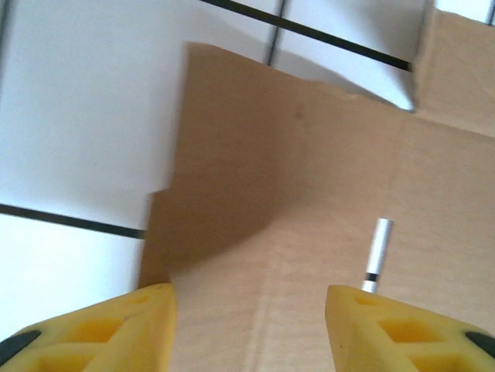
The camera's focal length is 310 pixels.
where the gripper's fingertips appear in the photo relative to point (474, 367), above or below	above
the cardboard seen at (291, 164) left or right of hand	right
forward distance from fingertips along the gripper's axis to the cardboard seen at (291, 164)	5.6 centimeters
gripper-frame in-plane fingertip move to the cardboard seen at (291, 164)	right by 1.8 centimeters / up by 2.2 centimeters
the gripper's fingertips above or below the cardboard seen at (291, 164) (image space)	below
